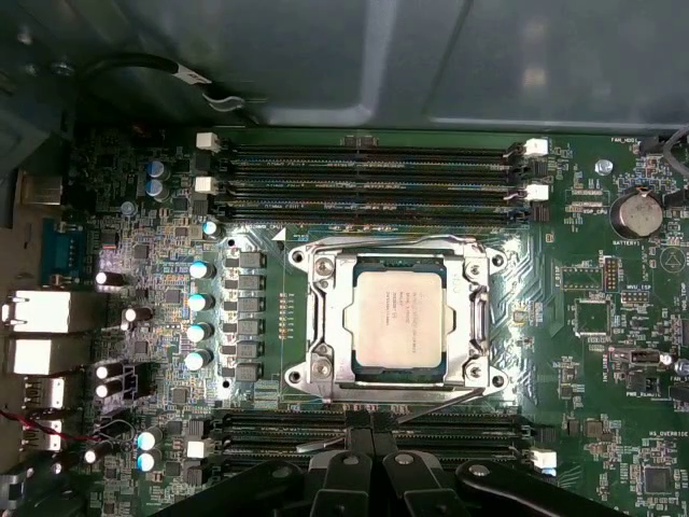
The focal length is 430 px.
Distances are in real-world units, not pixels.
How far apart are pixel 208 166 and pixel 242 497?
0.449 ft

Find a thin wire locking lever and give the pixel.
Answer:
[308,446]

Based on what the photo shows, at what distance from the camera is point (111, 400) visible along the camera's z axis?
0.646 ft

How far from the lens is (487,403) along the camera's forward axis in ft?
0.644

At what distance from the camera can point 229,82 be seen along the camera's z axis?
0.572ft

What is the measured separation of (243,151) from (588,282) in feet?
0.573

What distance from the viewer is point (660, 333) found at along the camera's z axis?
0.653ft

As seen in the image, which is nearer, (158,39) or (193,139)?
(158,39)

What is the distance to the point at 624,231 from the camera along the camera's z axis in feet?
0.652

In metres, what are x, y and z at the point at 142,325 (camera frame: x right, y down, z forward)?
(-0.095, 0.029, 0.199)

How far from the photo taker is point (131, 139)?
0.676ft

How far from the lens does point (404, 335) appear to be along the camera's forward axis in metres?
0.191

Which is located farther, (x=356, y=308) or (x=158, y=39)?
(x=356, y=308)

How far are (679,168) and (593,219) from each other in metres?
0.040

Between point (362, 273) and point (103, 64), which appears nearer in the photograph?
point (103, 64)

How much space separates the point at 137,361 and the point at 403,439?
0.128 metres

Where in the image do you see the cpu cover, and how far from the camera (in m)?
(324,324), 0.195 m

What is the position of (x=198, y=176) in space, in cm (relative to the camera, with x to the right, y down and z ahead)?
(-6.9, -4.1, 20.1)

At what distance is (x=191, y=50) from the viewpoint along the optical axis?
152mm
